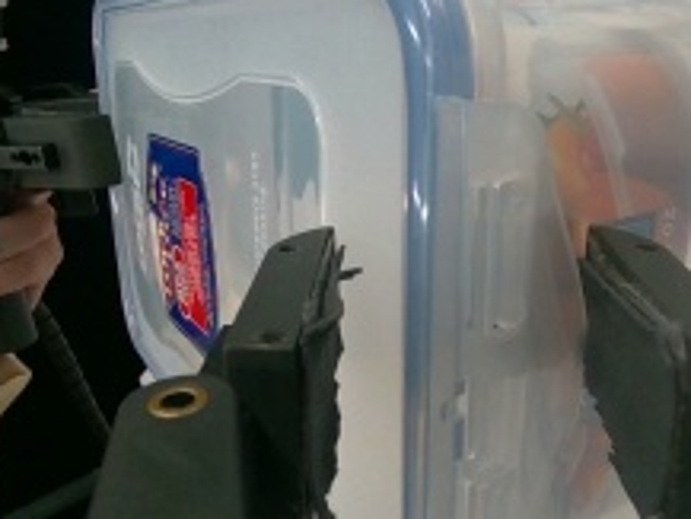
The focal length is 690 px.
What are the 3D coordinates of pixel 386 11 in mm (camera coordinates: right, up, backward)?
(5, 32, -88)

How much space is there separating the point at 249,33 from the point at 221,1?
0.019 meters

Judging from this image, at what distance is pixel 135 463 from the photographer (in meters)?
0.060

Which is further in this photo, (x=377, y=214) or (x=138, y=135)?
(x=138, y=135)

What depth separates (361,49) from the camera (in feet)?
0.315

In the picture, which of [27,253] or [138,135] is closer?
[138,135]

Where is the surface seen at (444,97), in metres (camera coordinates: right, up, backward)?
(0.012, 0.019, -0.081)

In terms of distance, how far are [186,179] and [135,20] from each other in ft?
0.188

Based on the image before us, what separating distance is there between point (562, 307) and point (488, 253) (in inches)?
0.62

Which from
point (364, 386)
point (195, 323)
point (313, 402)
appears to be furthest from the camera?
point (195, 323)

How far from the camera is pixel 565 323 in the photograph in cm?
9.5

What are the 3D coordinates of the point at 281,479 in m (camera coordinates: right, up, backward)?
(-0.007, -0.023, -0.075)

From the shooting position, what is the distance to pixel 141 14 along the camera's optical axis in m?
0.219

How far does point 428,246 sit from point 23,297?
271 millimetres

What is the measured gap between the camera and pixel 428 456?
9.1 cm

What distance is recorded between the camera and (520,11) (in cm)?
9.4

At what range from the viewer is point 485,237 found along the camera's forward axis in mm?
86

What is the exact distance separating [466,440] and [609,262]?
0.031m

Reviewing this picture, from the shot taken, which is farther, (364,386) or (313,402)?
(364,386)

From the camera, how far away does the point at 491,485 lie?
95 millimetres

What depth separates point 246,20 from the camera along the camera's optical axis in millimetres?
152

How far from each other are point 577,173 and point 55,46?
111.7 cm

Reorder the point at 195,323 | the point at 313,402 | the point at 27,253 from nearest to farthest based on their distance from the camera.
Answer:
the point at 313,402
the point at 195,323
the point at 27,253
